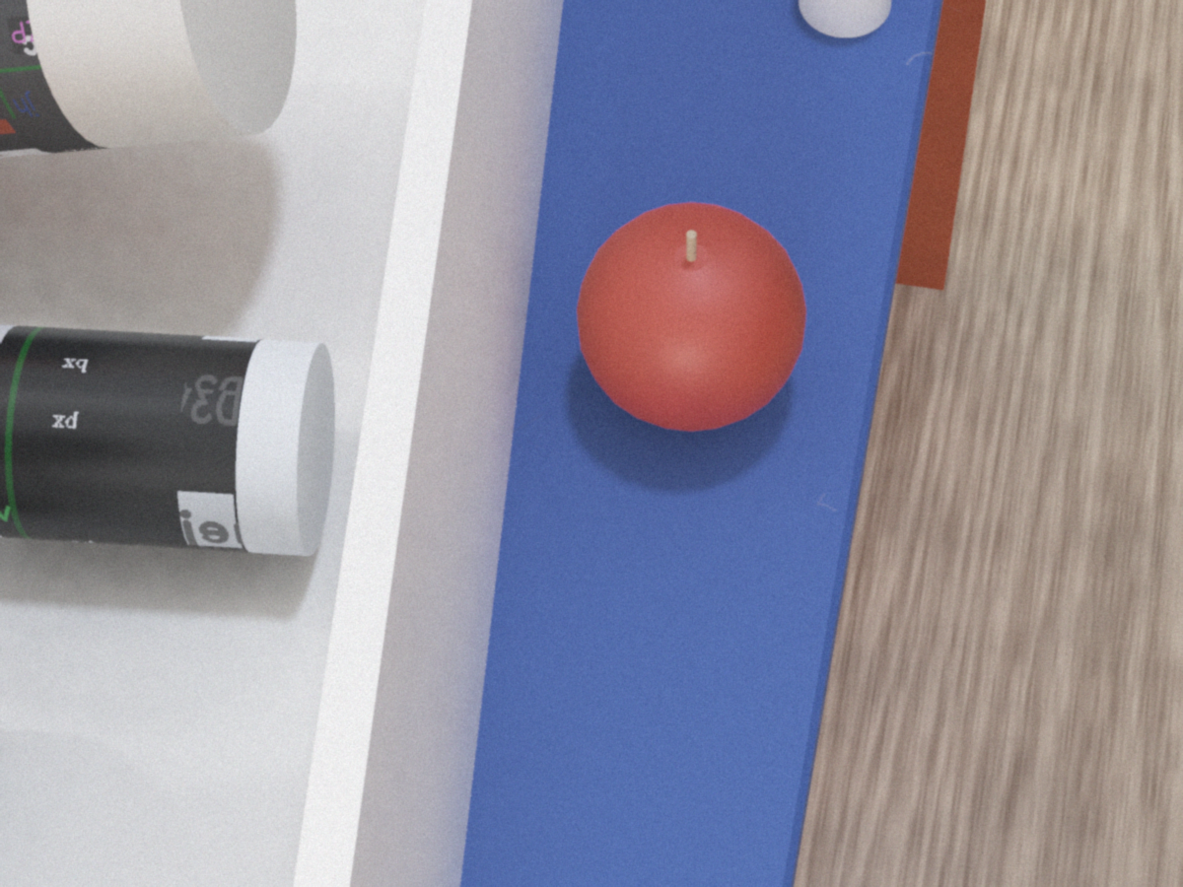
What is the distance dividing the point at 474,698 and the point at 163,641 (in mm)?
85

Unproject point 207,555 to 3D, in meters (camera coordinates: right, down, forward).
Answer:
(-0.100, 0.029, 0.705)

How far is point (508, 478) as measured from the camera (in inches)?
28.24

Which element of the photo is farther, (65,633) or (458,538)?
(65,633)

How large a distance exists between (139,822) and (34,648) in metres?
0.058

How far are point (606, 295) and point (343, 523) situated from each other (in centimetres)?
9.2

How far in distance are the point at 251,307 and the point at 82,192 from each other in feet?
0.211

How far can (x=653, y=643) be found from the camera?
691mm

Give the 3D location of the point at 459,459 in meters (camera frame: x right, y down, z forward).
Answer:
(-0.030, 0.004, 0.608)

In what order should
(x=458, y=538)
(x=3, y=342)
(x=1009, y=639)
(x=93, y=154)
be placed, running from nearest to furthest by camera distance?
(x=458, y=538) < (x=3, y=342) < (x=93, y=154) < (x=1009, y=639)

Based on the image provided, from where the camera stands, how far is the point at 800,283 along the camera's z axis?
70.4 cm

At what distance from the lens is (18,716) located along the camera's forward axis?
68.3 cm

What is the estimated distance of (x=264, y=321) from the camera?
2.432 feet

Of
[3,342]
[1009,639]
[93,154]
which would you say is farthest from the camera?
[1009,639]

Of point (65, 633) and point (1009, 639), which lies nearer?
point (65, 633)

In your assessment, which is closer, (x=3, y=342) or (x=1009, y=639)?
(x=3, y=342)

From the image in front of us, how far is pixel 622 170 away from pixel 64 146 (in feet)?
0.532

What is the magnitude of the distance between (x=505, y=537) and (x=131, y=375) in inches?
4.23

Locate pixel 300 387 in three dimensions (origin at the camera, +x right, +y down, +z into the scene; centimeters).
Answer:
(-7.2, -1.4, 66.6)

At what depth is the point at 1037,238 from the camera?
150.7 cm

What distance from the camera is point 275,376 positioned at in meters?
0.668

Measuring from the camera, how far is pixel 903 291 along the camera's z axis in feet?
4.893

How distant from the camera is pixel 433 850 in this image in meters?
0.601
